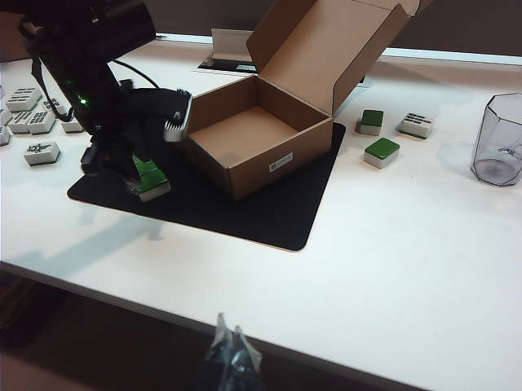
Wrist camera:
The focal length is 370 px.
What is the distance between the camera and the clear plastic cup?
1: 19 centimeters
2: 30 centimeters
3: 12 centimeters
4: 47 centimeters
4
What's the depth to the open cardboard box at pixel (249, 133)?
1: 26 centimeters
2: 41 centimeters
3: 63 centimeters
3
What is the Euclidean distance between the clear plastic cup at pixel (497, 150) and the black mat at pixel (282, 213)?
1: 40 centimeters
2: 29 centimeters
2
